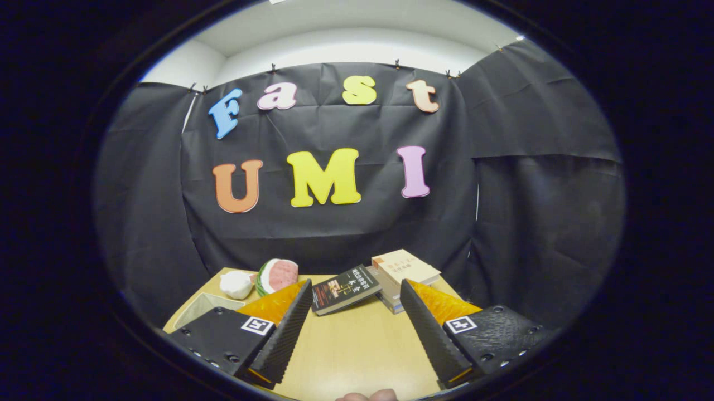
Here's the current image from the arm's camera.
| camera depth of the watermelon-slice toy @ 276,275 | 57.4 cm. |
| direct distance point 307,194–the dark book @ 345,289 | 54.5 cm. |
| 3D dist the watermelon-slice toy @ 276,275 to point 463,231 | 105.2 cm. |
